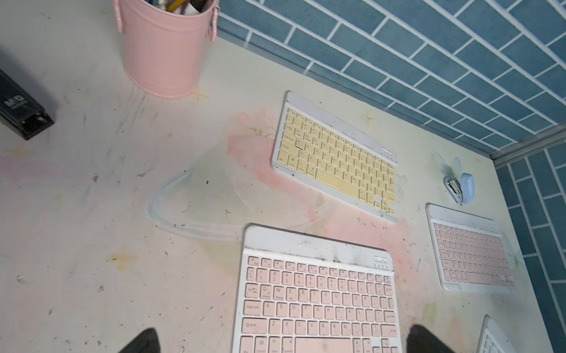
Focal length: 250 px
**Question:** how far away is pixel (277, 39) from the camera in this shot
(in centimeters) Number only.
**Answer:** 45.1

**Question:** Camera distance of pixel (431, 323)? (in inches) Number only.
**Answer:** 15.4

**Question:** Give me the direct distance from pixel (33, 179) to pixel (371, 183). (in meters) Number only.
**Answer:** 0.435

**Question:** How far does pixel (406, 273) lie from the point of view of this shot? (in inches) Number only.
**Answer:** 15.9

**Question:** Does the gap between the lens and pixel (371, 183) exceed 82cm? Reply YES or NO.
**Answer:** NO.

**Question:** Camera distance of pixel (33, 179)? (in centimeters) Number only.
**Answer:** 23.8

